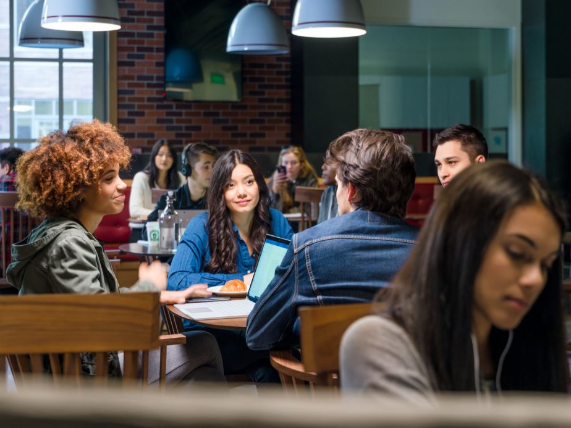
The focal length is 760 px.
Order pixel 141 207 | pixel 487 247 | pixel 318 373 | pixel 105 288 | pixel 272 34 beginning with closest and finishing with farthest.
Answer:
pixel 487 247 → pixel 318 373 → pixel 105 288 → pixel 272 34 → pixel 141 207

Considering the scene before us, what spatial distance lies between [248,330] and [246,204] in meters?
1.15

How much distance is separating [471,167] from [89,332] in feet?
2.62

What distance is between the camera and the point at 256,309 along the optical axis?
210 cm

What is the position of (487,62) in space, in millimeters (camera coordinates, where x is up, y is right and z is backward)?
(1585, 2119, -7966)

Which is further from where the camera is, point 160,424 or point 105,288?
point 105,288

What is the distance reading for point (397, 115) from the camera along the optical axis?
7927 mm

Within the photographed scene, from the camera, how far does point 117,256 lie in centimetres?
677

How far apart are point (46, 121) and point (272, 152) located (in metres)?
2.45

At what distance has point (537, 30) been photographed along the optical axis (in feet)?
24.1

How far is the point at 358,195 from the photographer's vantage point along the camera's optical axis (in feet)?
6.88

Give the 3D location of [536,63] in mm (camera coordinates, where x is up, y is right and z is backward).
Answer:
(1445, 2418, -7319)

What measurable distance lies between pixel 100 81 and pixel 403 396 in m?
7.66

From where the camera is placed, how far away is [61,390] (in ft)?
0.87

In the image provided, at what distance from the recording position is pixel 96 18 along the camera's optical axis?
13.1 feet

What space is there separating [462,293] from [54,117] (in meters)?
7.75

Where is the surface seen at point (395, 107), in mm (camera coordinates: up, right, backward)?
(1113, 1148, -7928)

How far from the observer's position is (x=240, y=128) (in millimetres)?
8302

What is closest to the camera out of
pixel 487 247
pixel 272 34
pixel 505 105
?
pixel 487 247

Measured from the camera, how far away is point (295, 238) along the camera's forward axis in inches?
79.3

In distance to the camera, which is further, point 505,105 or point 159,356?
point 505,105

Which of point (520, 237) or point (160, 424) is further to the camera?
point (520, 237)

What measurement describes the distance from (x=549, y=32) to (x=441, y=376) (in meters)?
6.86
